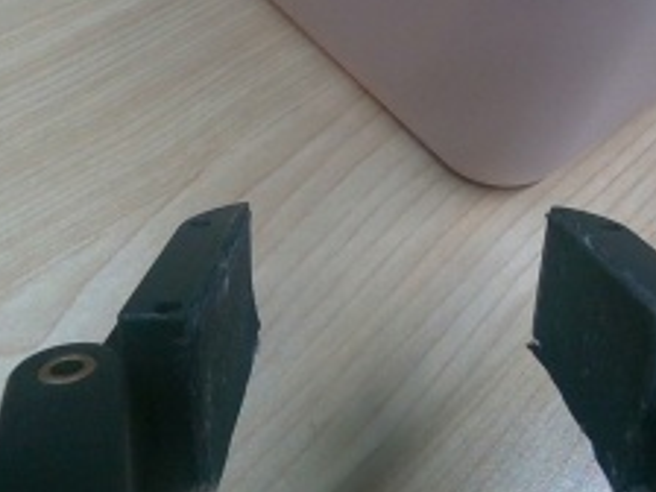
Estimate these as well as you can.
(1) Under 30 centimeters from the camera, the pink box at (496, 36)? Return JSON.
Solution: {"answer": true}
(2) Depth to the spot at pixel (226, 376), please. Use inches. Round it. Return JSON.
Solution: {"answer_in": 4}
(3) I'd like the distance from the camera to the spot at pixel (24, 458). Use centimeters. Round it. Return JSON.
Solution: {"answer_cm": 6}
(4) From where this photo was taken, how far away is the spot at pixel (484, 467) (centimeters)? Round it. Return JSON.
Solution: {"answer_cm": 13}
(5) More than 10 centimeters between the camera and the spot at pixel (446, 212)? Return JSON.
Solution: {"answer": true}
